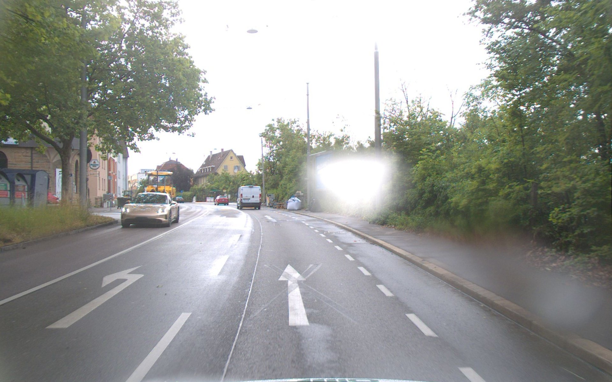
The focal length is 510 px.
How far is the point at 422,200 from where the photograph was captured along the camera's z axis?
17.6m

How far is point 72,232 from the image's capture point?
1756cm

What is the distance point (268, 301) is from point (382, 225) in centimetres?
1353

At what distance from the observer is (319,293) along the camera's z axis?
784 centimetres

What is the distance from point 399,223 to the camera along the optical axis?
1868 centimetres

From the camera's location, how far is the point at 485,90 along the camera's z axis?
15194 millimetres

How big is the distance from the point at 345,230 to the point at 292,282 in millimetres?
10849

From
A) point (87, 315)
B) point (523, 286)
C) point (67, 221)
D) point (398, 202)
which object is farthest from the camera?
point (398, 202)

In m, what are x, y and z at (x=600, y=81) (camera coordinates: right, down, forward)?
(4.89, -1.72, 8.71)

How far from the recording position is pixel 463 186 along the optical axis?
14.1 m

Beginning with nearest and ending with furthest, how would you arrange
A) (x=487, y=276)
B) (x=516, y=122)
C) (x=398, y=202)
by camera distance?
1. (x=487, y=276)
2. (x=516, y=122)
3. (x=398, y=202)

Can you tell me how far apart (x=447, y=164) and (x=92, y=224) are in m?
13.5

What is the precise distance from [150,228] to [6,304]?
44.3ft

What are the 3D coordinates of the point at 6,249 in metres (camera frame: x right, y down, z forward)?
(-7.69, 1.47, 12.99)

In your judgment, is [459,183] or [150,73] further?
[150,73]

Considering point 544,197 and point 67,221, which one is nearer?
point 544,197

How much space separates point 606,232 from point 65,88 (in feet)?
60.5

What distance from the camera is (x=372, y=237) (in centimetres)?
1563

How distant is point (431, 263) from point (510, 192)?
269 centimetres

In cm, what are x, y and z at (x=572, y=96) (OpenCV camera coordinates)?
(592, -197, 1165)

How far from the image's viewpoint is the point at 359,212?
92.3 ft

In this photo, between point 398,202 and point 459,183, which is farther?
point 398,202

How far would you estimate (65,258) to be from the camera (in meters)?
11.8
